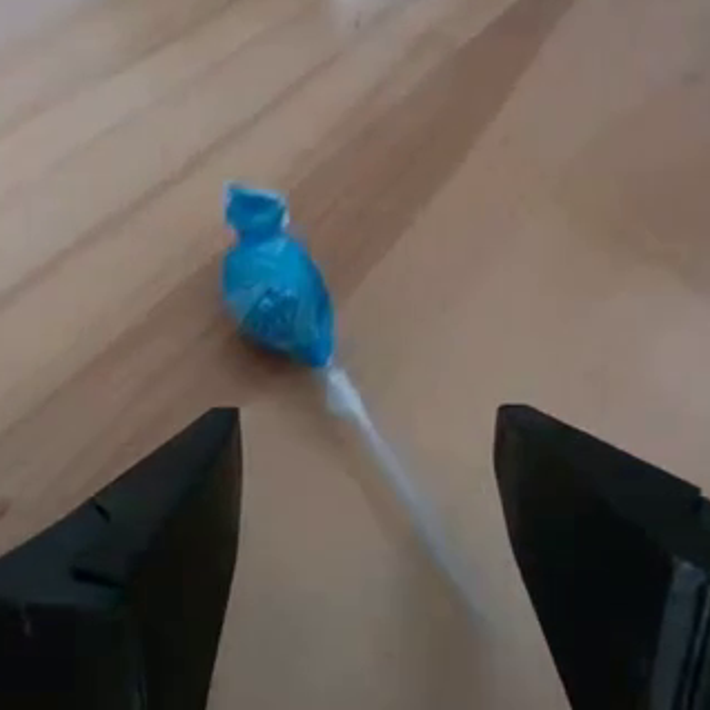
Q1. 4 cm: is the crinkled blue wrapper at <272, 283> wider than that?
A1. no

Q2. Check the length of the crinkled blue wrapper at <272, 283>. Answer in cm. Leave out the unit.
A2. 3.0

Q3. camera to the crinkled blue wrapper at <272, 283> distance pls
Answer in cm. Leave out the unit.
A3. 12.8

